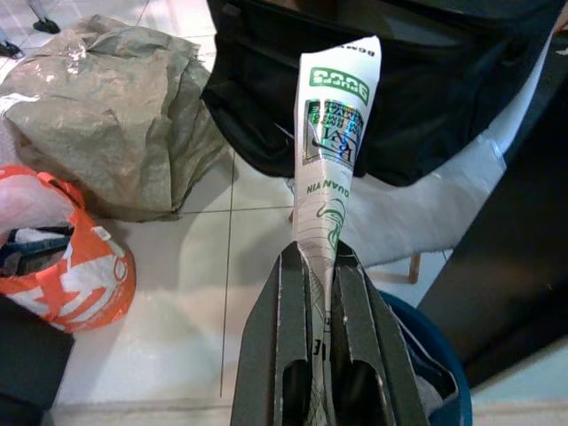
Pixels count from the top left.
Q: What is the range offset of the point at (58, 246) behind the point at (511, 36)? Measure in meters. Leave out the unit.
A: 0.454
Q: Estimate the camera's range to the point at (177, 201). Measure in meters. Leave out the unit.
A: 0.968
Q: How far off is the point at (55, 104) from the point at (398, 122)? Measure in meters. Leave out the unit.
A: 0.762
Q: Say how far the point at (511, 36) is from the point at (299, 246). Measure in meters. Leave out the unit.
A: 0.424
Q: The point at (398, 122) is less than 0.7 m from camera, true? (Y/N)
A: Y
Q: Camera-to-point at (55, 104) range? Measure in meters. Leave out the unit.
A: 0.824
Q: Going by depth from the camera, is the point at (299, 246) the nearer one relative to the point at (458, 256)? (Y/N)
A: Y
